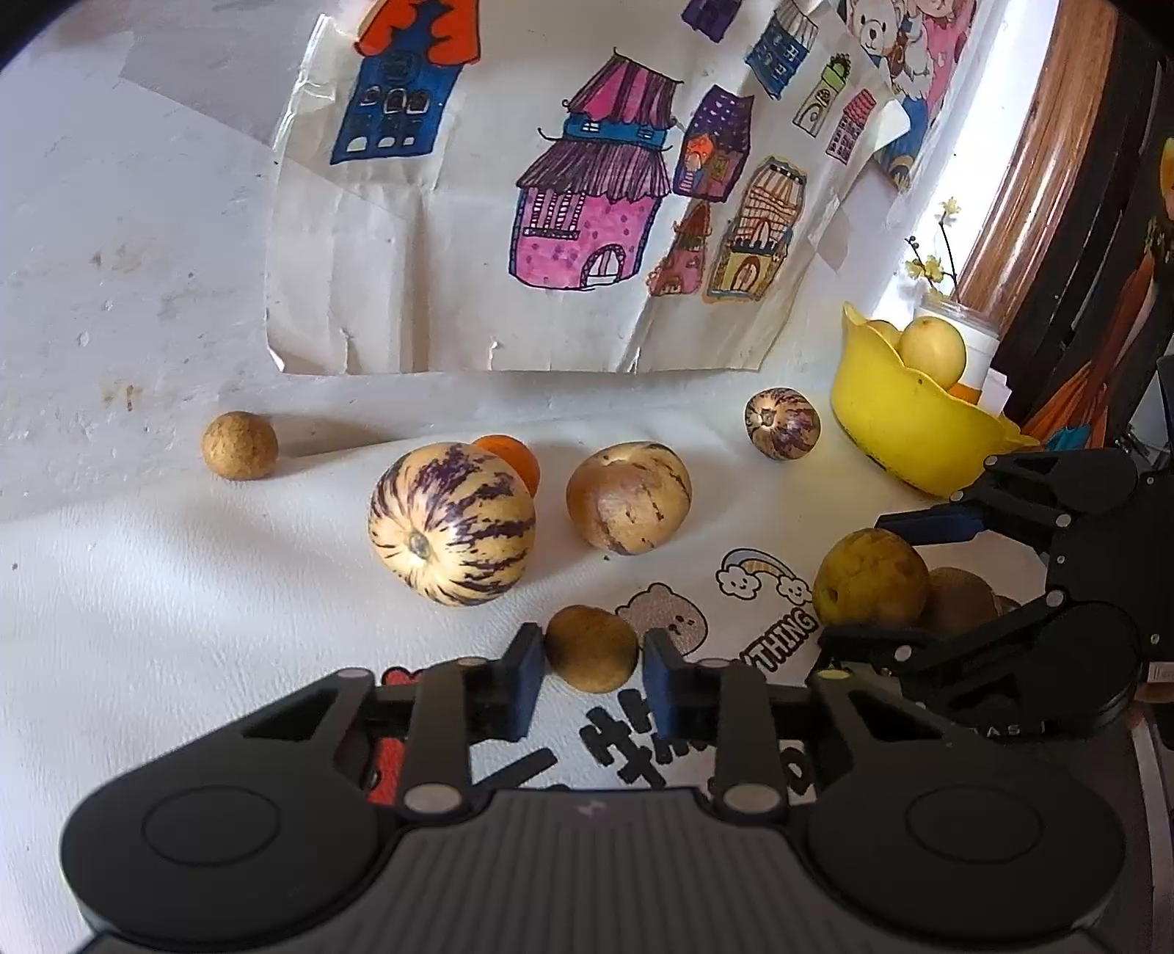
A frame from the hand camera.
### After turning the printed photo 360 degrees, which side of the striped melon is the yellow-green fruit at (874, 577) on, right or left?
right

### Which arrow key, left or right, moves a cursor on this image from the striped melon toward the yellow-green fruit at (874, 577)?
right

### Pushing it away from the image centre, which direction does the yellow bowl at (931, 439) go: right or left?
right

